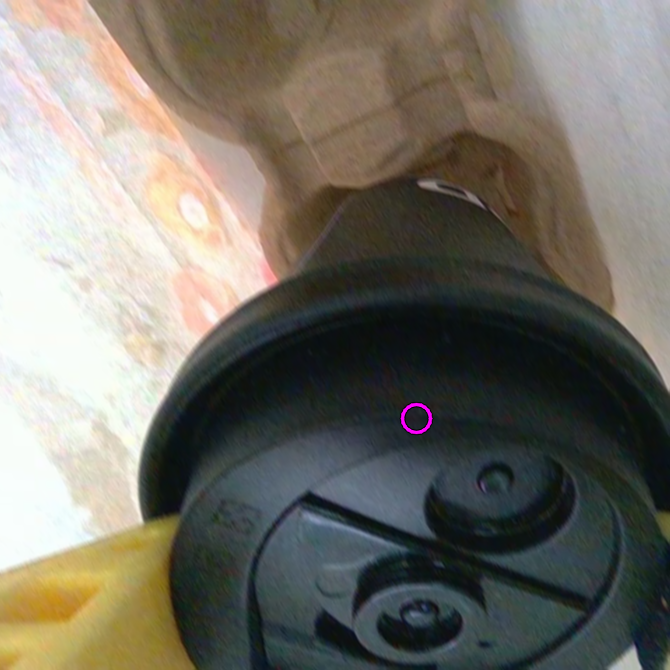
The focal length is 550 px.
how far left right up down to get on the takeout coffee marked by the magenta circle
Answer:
Left: 0 mm, up: 30 mm
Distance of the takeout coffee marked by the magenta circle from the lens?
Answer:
74 mm
